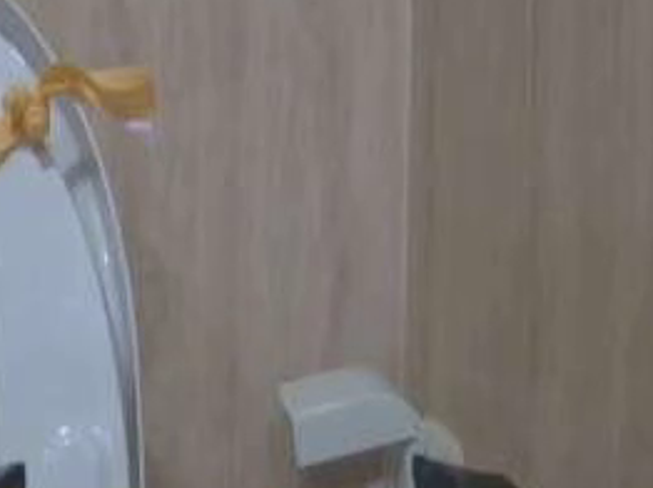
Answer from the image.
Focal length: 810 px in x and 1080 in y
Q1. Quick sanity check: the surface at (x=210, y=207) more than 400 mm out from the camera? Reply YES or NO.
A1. YES

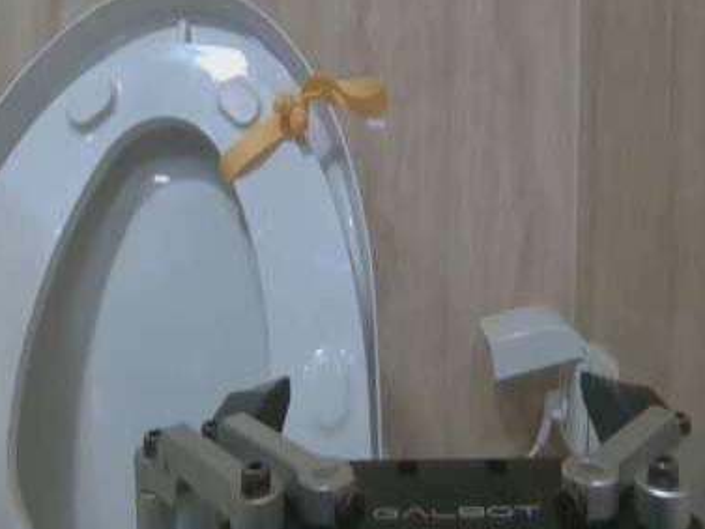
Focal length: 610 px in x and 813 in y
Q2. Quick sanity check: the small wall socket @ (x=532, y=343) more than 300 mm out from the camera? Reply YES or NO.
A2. YES

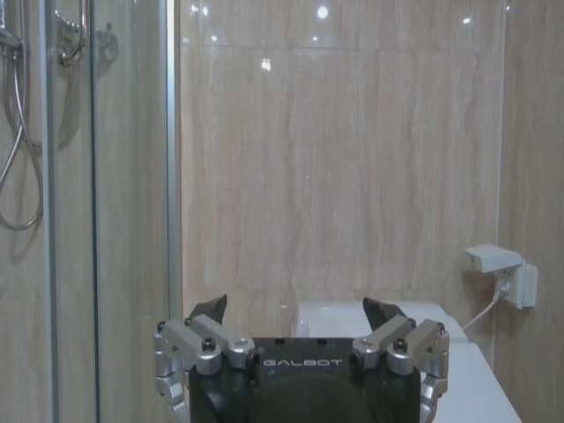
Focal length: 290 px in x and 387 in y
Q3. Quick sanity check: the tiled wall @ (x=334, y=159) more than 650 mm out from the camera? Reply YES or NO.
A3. YES

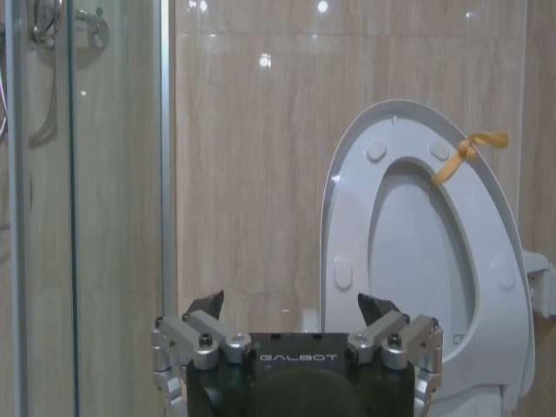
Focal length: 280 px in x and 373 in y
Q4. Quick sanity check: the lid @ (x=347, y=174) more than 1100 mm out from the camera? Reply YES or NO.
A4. NO

